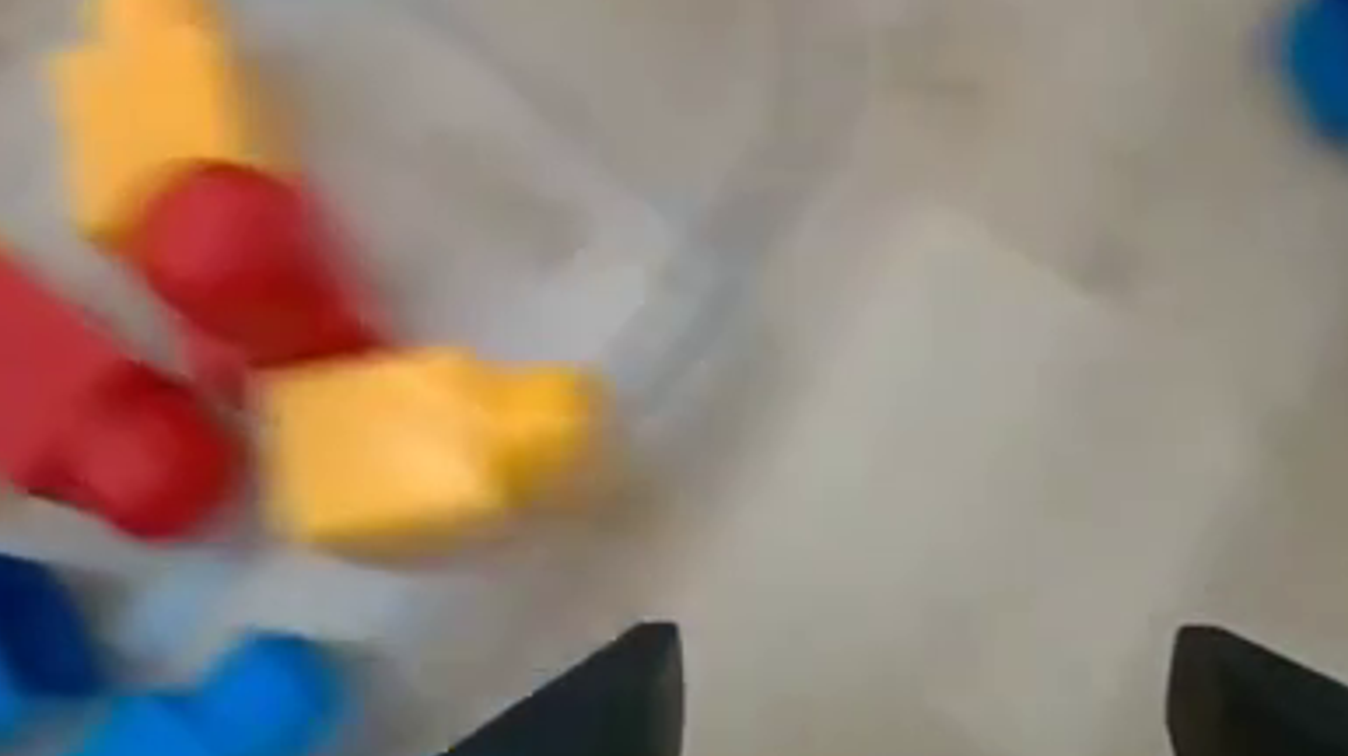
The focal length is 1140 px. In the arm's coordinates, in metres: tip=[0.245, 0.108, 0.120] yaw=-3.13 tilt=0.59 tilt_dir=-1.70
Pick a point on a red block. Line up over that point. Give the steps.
Red block: at (85, 428)
Going straight down, the gripper lands at: (820, 733)
Gap right in the image ≈ -0.132 m
Gap up in the image ≈ 0.052 m
Image right, in the arm's axes = (cos(yaw), sin(yaw)) = (cos(-3.13), sin(-3.13)) = (-1.000, -0.012)
Image up, in the arm's axes = (-sin(yaw), cos(yaw)) = (0.012, -1.000)
Move = gap right × image right + gap up × image up = -0.132 × (-1.000, -0.012) + 0.052 × (0.012, -1.000) = (0.133, -0.050) m
Target = tip + move = (0.245, 0.108) + (0.133, -0.050) = (0.378, 0.058) m
Distance to move = √(0.133² + (-0.050)²) = 0.142 m
Already lined up (within 0.02 m)? 0.142 ≥ 0.02, so no
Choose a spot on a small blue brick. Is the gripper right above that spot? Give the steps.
Small blue brick: at (264, 701)
Going straight down, the gripper lands at: (820, 733)
Gap right in the image ≈ -0.100 m
Gap up in the image ≈ 0.005 m
Image right, in the arm's axes = (cos(yaw), sin(yaw)) = (cos(-3.13), sin(-3.13)) = (-1.000, -0.012)
Image up, in the arm's axes = (-sin(yaw), cos(yaw)) = (0.012, -1.000)
Move = gap right × image right + gap up × image up = -0.100 × (-1.000, -0.012) + 0.005 × (0.012, -1.000) = (0.100, -0.004) m
Target = tip + move = (0.245, 0.108) + (0.100, -0.004) = (0.345, 0.104) m
Distance to move = √(0.100² + (-0.004)²) = 0.100 m
Lined up (within 0.02 m)? 0.100 ≥ 0.02, so no
